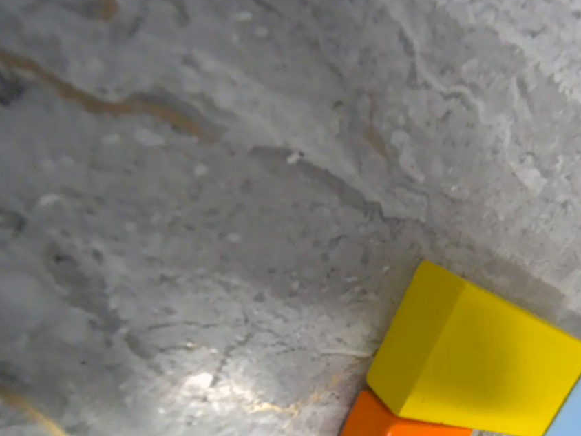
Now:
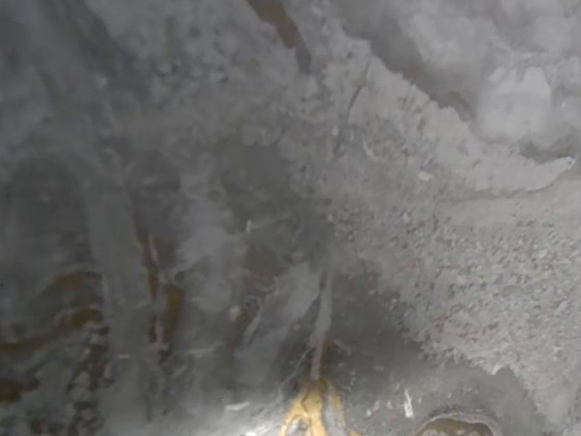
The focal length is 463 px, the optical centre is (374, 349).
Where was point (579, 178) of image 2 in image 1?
out of view
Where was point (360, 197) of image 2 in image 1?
out of view
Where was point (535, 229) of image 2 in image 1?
out of view
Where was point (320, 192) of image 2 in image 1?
out of view
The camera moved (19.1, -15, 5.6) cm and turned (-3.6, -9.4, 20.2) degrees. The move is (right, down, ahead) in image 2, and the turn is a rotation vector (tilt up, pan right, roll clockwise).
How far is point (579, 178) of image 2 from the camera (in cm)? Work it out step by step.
In image 1: out of view, so can't triangulate
Estimated depth ~ 13.1 cm
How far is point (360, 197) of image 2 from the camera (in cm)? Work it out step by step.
In image 1: out of view, so can't triangulate
Estimated depth ~ 9.6 cm
